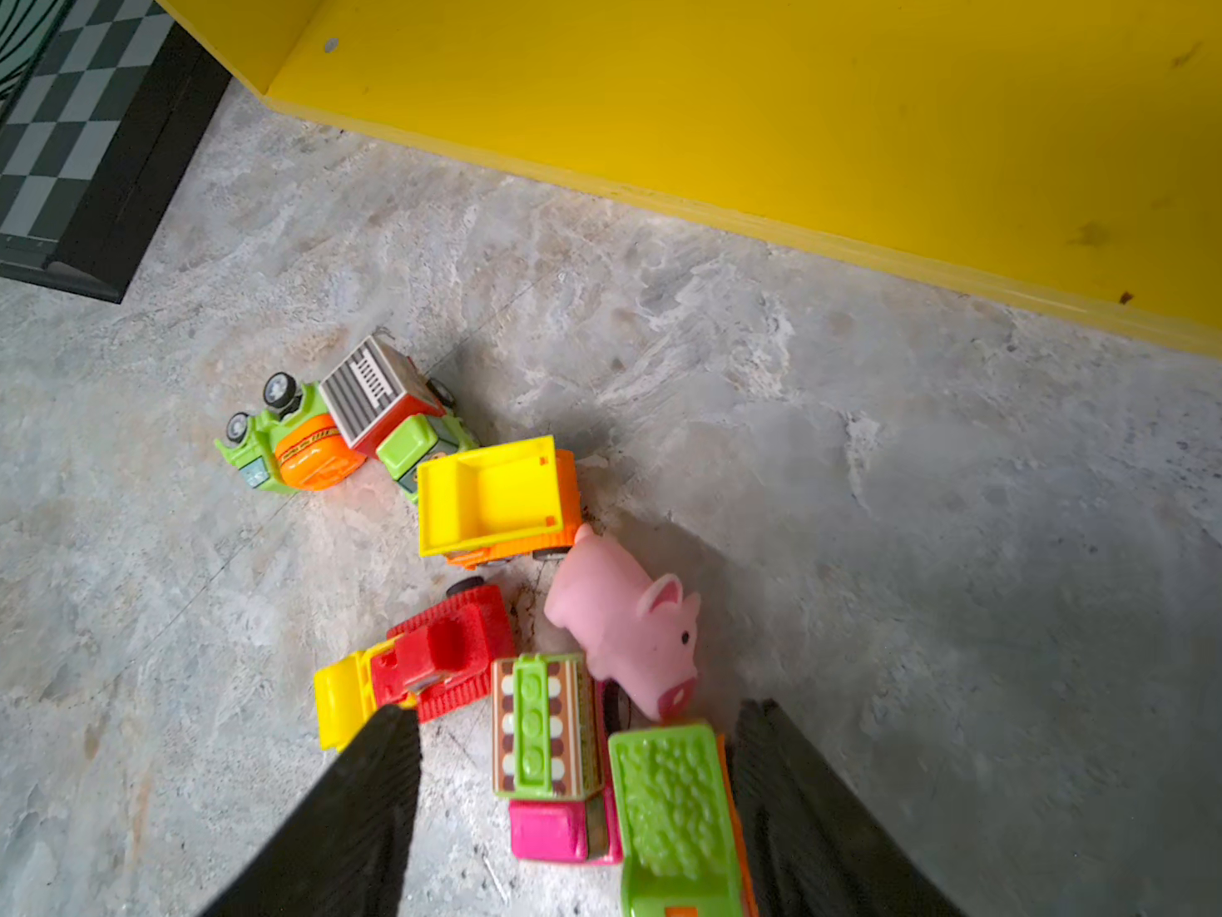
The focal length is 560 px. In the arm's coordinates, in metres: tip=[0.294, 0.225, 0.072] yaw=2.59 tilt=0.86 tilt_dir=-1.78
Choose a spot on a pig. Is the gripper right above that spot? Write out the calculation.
Pig: at (626, 613)
Spot straight below the gripper: (634, 698)
Error right in the image ≈ -0.001 m
Error up in the image ≈ 0.017 m
Image right, in the arm's axes = (cos(yaw), sin(yaw)) = (cos(2.59), sin(2.59)) = (-0.852, 0.524)
Image up, in the arm's axes = (-sin(yaw), cos(yaw)) = (-0.524, -0.852)
Move = error right * image right + error up * image up = -0.001 * (-0.852, 0.524) + 0.017 * (-0.524, -0.852) = (-0.008, -0.015) m
Goal = tip + move = (0.294, 0.225) + (-0.008, -0.015) = (0.286, 0.210) m
Distance to move = sqrt((-0.008)^2 + (-0.015)^2) = 0.017 m
Lined up (within 0.02 m)? 0.017 < 0.02, so yes
